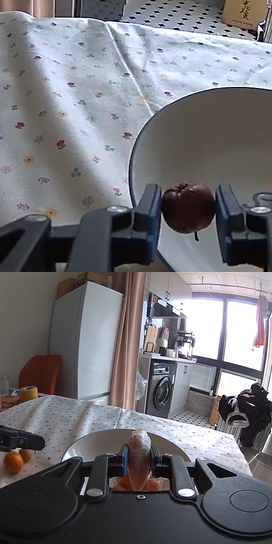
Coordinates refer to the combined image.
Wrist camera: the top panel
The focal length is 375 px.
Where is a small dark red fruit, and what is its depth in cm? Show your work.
Location: (188, 207)
Endpoints: (184, 234), (191, 183)
Apparent size = sqrt((191 - 184)**2 + (234 - 183)**2) = 51 px
Real size ~ 2.0 cm
Depth = focal length * real size / apparent size = 375 * 2.0 / 51 = 14.7 cm
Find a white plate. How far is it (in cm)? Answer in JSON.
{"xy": [224, 121], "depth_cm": 28.3}
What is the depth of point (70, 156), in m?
0.244
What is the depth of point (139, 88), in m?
0.341
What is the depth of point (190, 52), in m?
0.425
